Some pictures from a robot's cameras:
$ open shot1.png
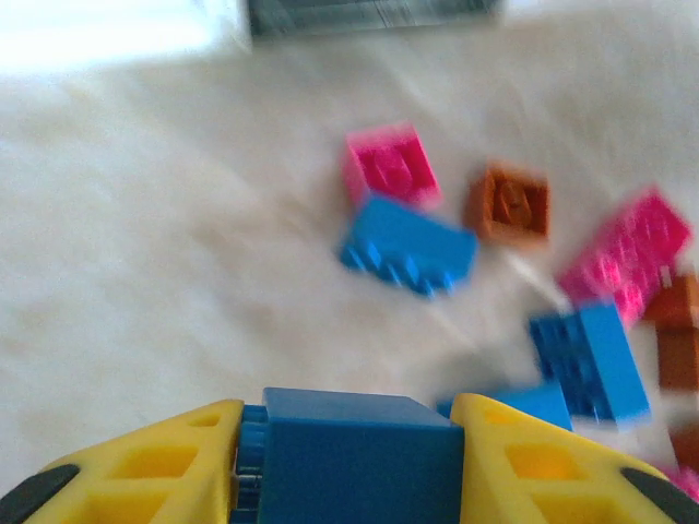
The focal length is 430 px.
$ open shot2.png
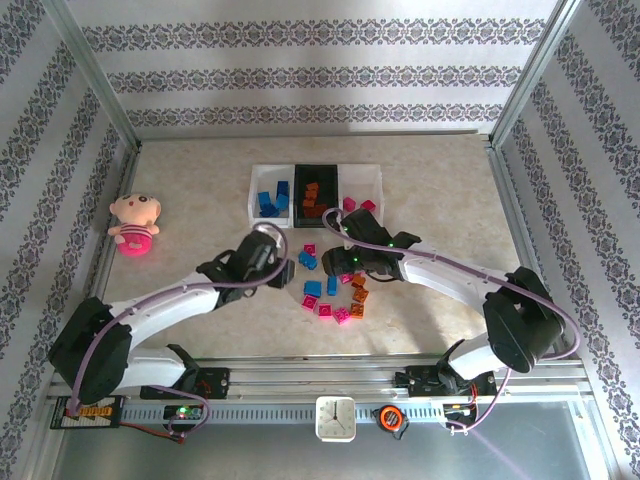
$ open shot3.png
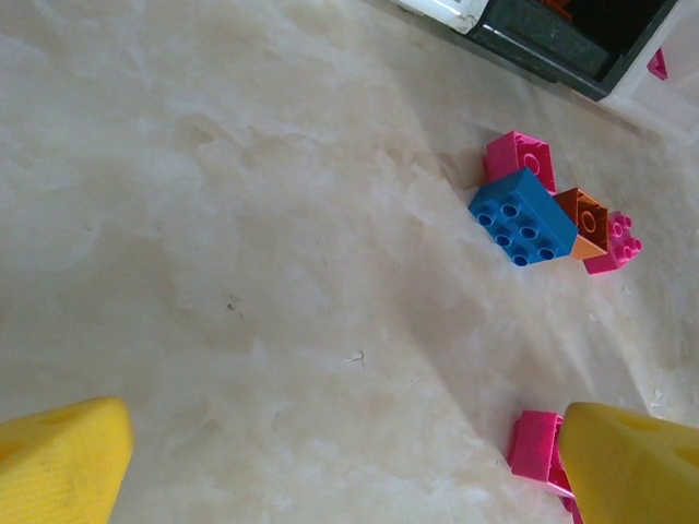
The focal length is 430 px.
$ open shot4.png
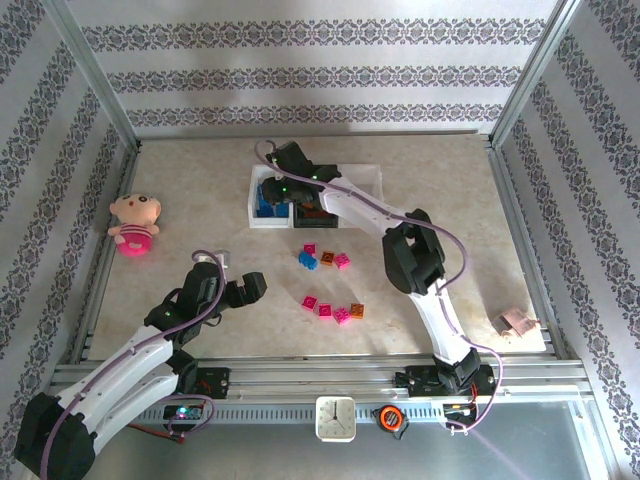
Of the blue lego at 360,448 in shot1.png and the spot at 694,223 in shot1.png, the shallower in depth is the blue lego at 360,448 in shot1.png.
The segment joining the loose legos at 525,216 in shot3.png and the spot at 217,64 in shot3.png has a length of 6 inches.
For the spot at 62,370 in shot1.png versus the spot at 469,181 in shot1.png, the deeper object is the spot at 469,181 in shot1.png.
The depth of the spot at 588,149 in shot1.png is 9 inches.
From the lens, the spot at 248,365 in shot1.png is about 7 inches away.
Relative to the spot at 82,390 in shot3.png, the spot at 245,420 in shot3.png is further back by 1 inch.
